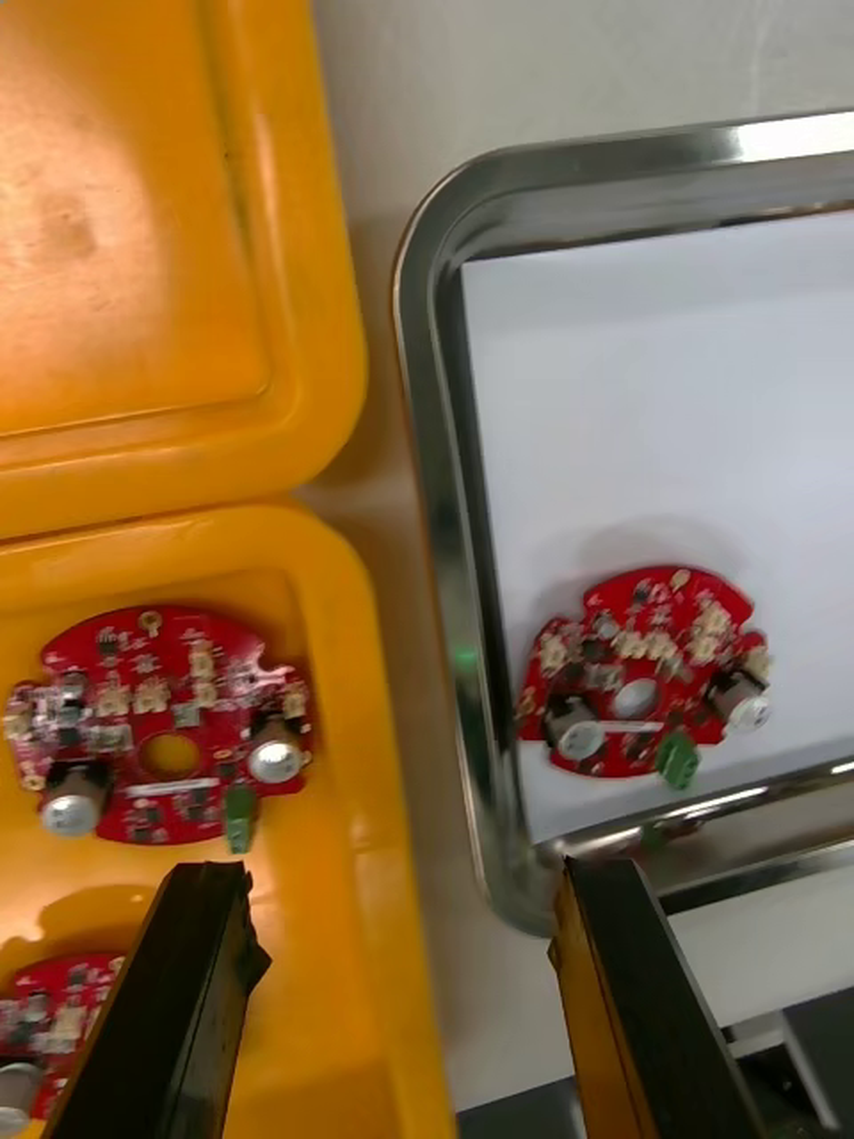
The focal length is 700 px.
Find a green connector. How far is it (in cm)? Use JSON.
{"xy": [676, 760], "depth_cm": 25.7}
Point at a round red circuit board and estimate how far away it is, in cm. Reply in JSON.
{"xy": [676, 634], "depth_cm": 24.4}
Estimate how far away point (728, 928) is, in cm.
30.3
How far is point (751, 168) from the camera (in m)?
0.196
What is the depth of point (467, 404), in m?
0.222
